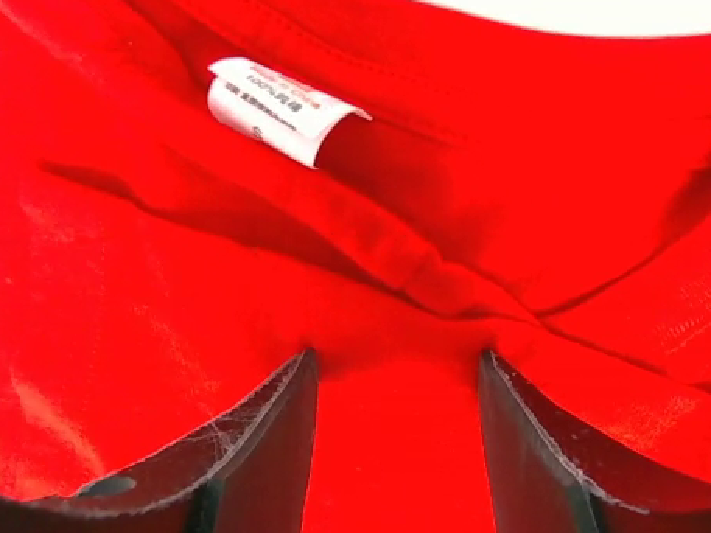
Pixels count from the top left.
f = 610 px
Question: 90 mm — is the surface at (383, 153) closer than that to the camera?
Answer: nope

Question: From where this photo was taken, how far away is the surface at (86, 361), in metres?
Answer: That's 0.164 m.

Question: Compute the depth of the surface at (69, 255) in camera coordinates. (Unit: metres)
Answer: The camera is 0.157 m from the surface at (69, 255).

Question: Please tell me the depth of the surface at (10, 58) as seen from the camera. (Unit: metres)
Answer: It's about 0.148 m away.

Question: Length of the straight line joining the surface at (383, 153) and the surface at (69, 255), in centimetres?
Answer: Roughly 8.4 cm in a straight line.

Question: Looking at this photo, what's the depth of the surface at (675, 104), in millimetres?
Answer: It's about 123 mm away.

